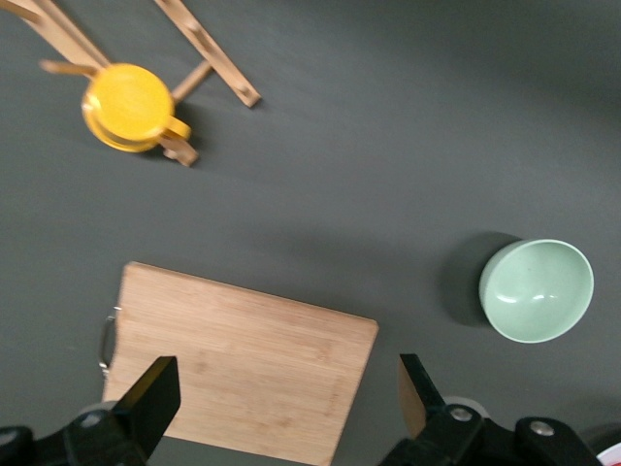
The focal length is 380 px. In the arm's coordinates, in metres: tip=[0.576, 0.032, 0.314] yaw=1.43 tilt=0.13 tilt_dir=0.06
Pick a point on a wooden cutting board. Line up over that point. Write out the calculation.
Wooden cutting board: at (242, 354)
Going straight down, the gripper lands at: (298, 232)
Error right in the image: about -0.080 m
Error up in the image: about -0.163 m
Image right, in the arm's axes = (cos(yaw), sin(yaw)) = (cos(1.43), sin(1.43)) = (0.140, 0.990)
Image up, in the arm's axes = (-sin(yaw), cos(yaw)) = (-0.990, 0.140)
Move = error right * image right + error up * image up = -0.080 * (0.140, 0.990) + (-0.163) * (-0.990, 0.140) = (0.150, -0.102) m
New position = tip + move = (0.576, 0.032) + (0.150, -0.102) = (0.726, -0.070) m
Distance to move = sqrt(0.150^2 + (-0.102)^2) = 0.181 m
Lined up before the move (within 0.02 m)? 0.181 >= 0.02, so no
